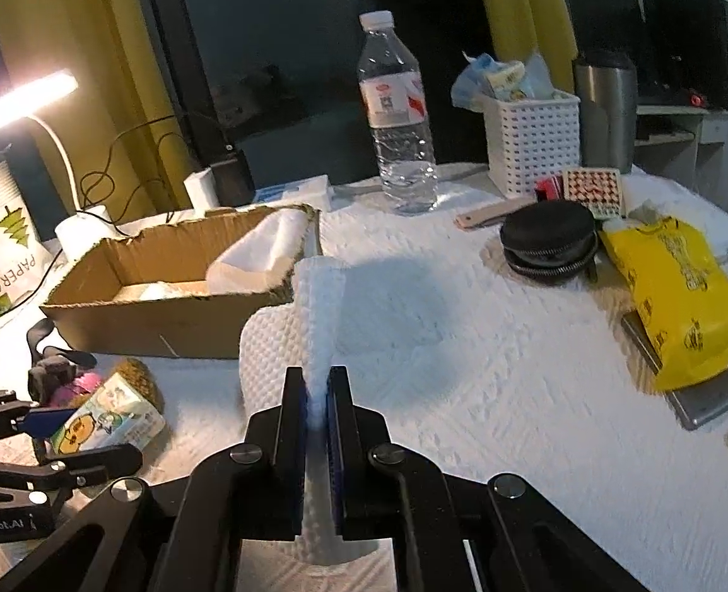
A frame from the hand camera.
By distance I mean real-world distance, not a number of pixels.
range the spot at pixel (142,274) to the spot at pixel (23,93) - 0.257 m
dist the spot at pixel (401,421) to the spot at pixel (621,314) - 0.184 m
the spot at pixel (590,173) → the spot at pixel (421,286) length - 0.223 m
